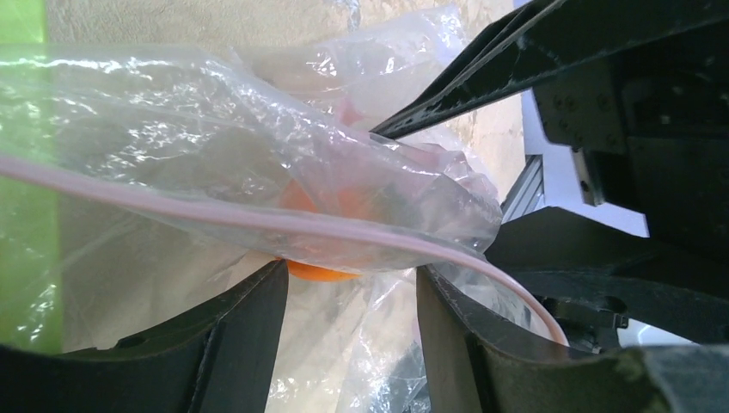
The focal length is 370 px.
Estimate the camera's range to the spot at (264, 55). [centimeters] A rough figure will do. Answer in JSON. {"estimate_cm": 19}
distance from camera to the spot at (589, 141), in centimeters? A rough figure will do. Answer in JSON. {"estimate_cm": 14}
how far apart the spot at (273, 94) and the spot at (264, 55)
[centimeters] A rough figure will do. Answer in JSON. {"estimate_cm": 2}
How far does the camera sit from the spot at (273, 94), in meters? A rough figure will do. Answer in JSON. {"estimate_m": 0.19}
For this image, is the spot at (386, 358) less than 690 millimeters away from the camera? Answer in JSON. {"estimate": true}
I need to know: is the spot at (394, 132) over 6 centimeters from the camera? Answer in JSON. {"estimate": true}
